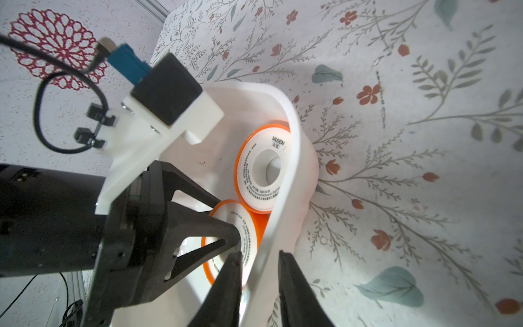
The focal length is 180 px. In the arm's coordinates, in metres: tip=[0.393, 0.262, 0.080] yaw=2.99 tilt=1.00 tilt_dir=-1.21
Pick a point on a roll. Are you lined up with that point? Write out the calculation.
Roll: at (262, 159)
Where the gripper would land if lowered straight down: (310, 254)
Error right in the picture: about -0.031 m
Error up in the picture: about 0.075 m
Picture right, in the arm's axes = (cos(yaw), sin(yaw)) = (cos(2.99), sin(2.99)) = (-0.989, 0.151)
Picture up, in the arm's axes = (-sin(yaw), cos(yaw)) = (-0.151, -0.989)
Move = error right * picture right + error up * picture up = -0.031 * (-0.989, 0.151) + 0.075 * (-0.151, -0.989) = (0.019, -0.079) m
New position = tip + move = (0.393, 0.262) + (0.019, -0.079) = (0.412, 0.183) m
Length of the move = sqrt(0.019^2 + (-0.079)^2) = 0.081 m
Lined up (within 0.02 m)? 0.081 >= 0.02, so no
